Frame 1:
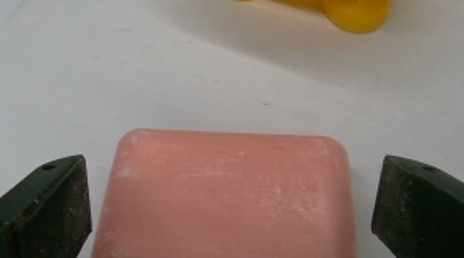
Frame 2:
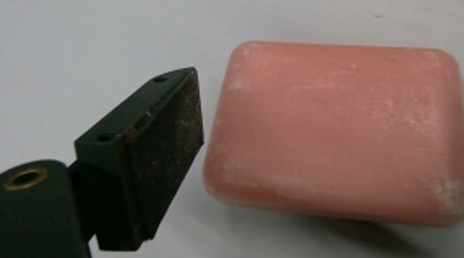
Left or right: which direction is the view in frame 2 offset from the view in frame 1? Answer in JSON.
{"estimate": "left"}
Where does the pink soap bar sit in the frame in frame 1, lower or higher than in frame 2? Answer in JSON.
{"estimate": "lower"}
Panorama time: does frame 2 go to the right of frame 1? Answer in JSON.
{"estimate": "no"}
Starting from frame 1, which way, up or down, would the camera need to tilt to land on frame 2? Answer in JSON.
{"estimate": "down"}
